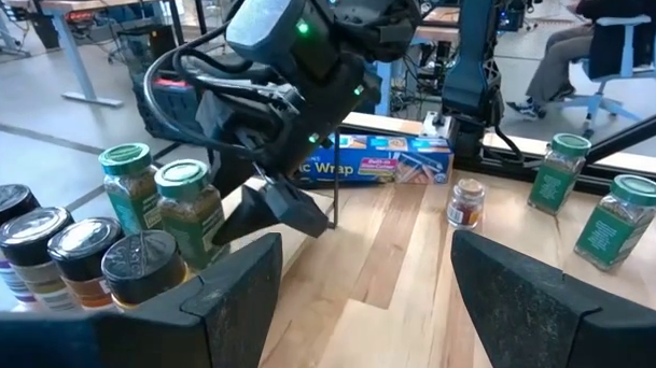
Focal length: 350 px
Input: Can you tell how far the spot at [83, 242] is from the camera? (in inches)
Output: 9.3 inches.
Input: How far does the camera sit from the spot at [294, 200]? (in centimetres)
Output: Roughly 26.9 centimetres from the viewpoint.
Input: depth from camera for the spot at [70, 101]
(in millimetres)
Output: That's 3217 millimetres.
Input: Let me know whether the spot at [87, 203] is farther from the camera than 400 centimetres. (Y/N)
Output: N
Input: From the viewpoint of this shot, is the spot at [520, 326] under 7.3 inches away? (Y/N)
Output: Y
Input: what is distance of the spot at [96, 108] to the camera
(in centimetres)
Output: Close to 308.4 centimetres.
